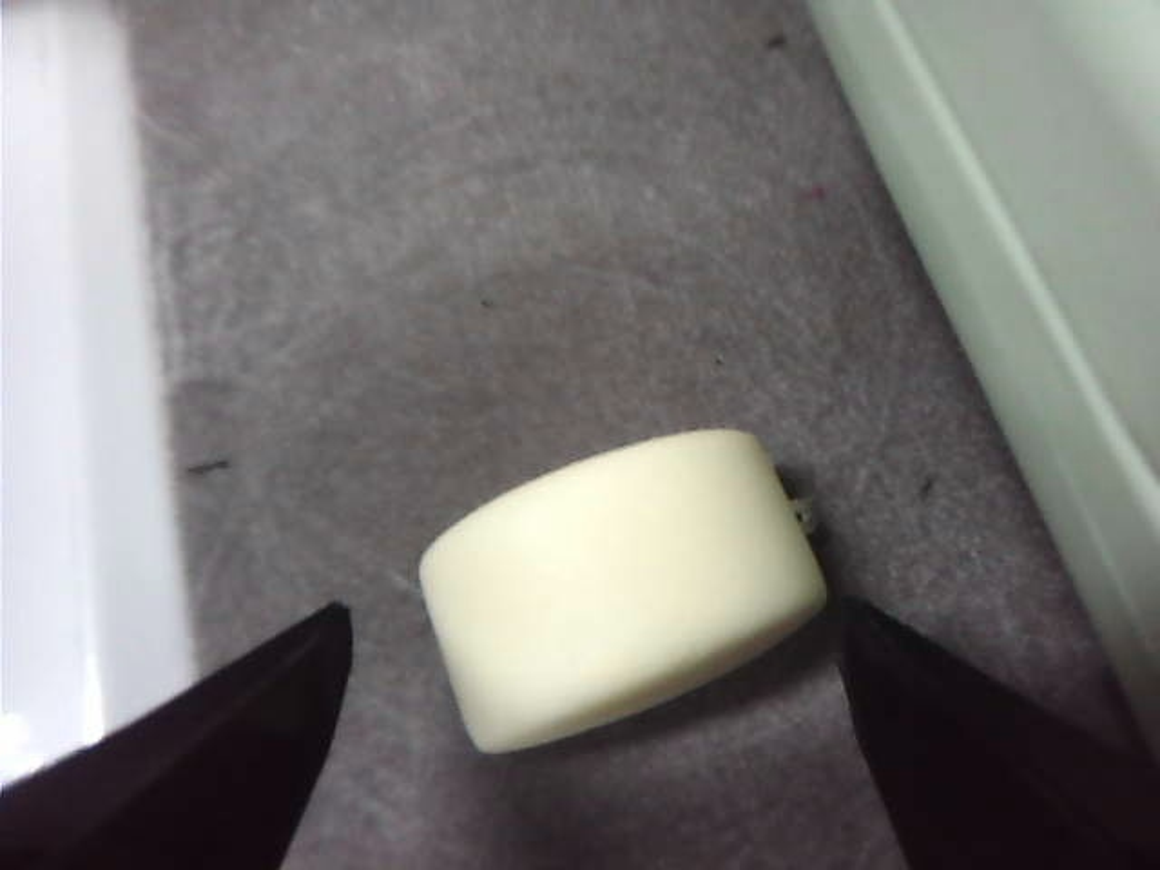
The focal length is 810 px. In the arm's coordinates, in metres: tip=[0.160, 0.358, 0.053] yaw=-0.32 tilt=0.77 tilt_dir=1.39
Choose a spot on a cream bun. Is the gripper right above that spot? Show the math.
Cream bun: pixel (628, 589)
Spot straight below the gripper: (601, 628)
Error right in the picture ≈ 0.005 m
Error up in the picture ≈ 0.005 m
Picture right, in the arm's axes = (cos(yaw), sin(yaw)) = (cos(-0.32), sin(-0.32)) = (0.949, -0.315)
Picture up, in the arm's axes = (-sin(yaw), cos(yaw)) = (0.315, 0.949)
Move = error right × picture right + error up × picture up = 0.005 × (0.949, -0.315) + 0.005 × (0.315, 0.949) = (0.006, 0.003) m
Target = tip + move = (0.160, 0.358) + (0.006, 0.003) = (0.166, 0.361) m
Distance to move = √(0.006² + 0.003²) = 0.007 m
Lined up (within 0.02 m)? 0.007 < 0.02, so yes
